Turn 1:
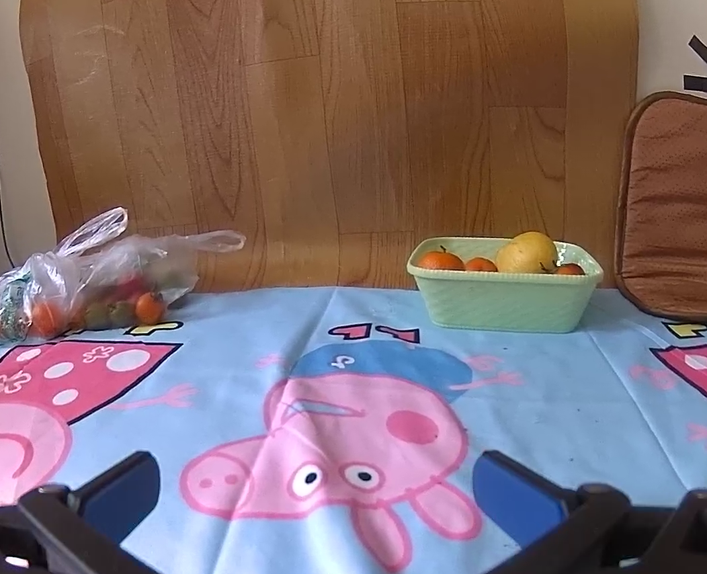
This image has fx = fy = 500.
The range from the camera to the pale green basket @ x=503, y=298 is 395 millimeters.
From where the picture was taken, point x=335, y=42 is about 502 millimeters away.
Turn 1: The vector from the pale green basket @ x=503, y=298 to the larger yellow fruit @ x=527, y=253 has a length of 79 millimeters.
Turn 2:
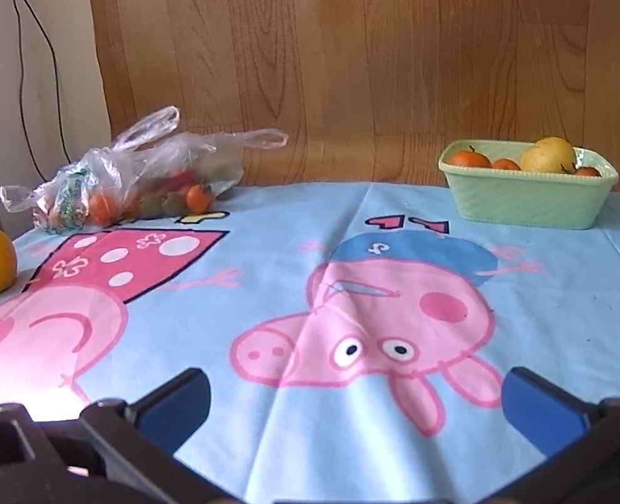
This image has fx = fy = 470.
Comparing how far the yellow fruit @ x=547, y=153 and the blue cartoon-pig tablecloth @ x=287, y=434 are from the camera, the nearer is the blue cartoon-pig tablecloth.
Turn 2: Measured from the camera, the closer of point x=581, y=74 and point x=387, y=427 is point x=387, y=427.
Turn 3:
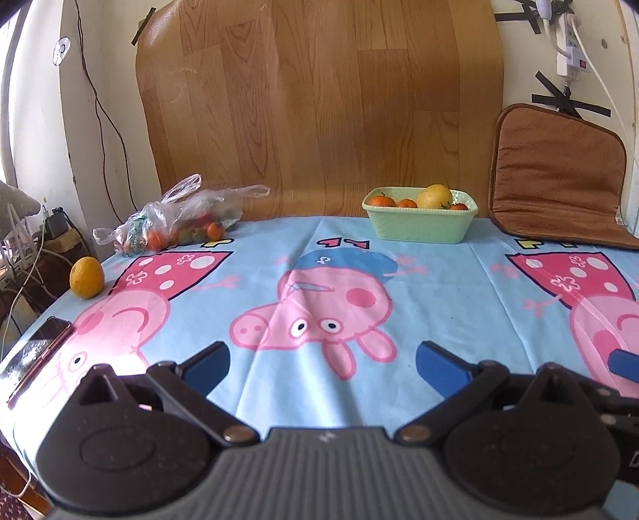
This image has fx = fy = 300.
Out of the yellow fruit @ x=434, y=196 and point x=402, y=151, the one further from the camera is point x=402, y=151.
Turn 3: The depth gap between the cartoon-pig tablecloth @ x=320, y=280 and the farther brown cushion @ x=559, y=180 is 108 millimeters.
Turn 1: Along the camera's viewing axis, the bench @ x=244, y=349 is 400 millimeters out.
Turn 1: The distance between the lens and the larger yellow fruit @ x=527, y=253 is 449 millimeters.
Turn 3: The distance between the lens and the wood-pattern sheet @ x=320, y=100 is 479 millimeters.
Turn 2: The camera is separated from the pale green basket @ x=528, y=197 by 375 millimeters.
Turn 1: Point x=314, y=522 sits 210 millimeters from the camera.
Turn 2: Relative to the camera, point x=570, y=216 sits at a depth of 368 millimeters.
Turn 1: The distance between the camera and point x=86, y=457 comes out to 263 millimeters.
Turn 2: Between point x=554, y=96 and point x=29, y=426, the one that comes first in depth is point x=29, y=426.
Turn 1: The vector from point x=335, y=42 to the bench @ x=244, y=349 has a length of 342 millimeters.
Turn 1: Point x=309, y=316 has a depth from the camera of 462 millimeters.
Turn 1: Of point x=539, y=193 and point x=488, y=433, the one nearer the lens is point x=488, y=433.
